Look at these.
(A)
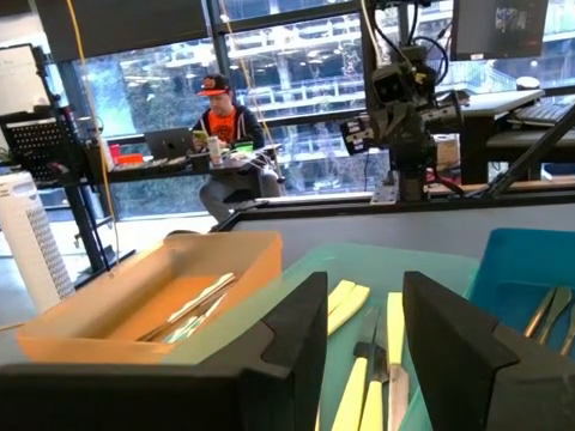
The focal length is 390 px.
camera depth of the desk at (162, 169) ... 2.29 m.
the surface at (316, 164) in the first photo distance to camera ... 3.08 m.
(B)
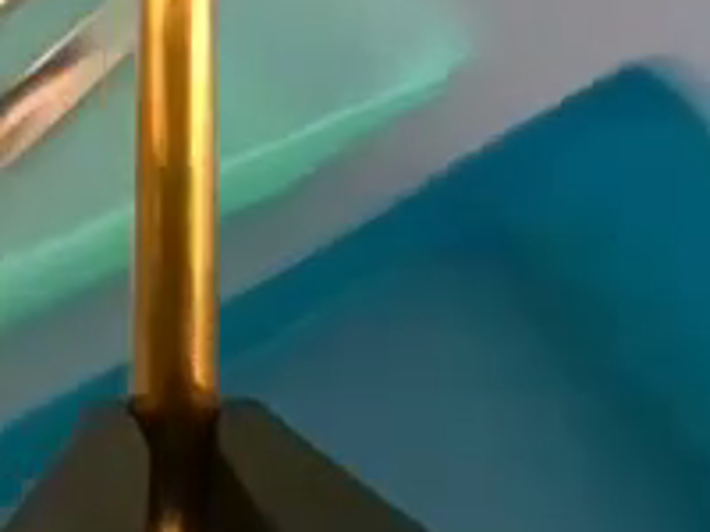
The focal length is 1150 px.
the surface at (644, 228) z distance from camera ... 0.38 m.
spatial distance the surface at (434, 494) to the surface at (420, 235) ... 0.08 m.
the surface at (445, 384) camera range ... 0.35 m.
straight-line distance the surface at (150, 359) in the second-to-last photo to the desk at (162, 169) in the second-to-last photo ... 2.08 m.
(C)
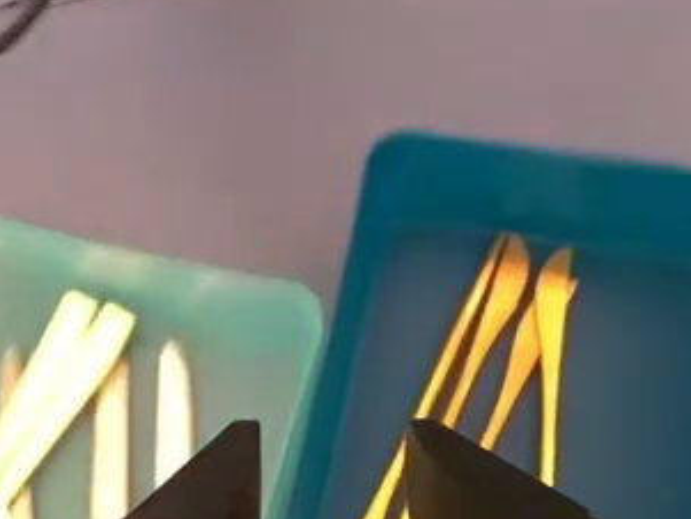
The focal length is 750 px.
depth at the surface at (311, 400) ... 0.30 m.
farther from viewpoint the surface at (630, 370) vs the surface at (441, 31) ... The surface at (441, 31).
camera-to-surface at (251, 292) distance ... 0.33 m.
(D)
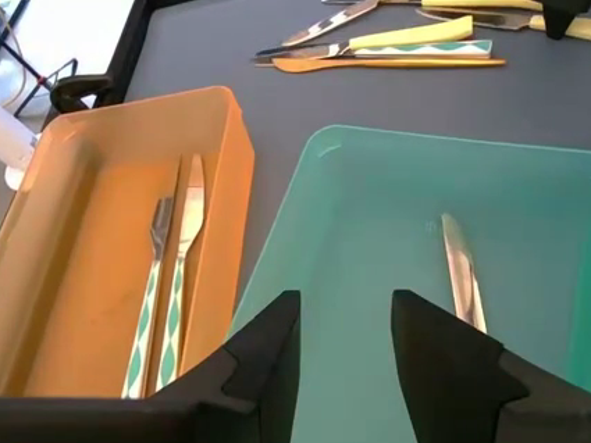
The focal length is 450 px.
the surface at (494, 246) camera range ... 0.30 m.
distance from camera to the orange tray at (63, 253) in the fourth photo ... 0.40 m.
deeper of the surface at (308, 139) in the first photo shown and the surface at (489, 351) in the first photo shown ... The surface at (308, 139) in the first photo shown.
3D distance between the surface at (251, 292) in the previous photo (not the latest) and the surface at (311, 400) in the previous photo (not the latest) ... 0.06 m.
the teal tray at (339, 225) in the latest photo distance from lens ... 0.34 m.
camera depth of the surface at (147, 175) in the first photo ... 2.31 m.
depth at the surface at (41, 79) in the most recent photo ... 2.31 m.
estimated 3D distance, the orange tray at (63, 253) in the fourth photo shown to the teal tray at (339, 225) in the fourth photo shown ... 0.25 m.
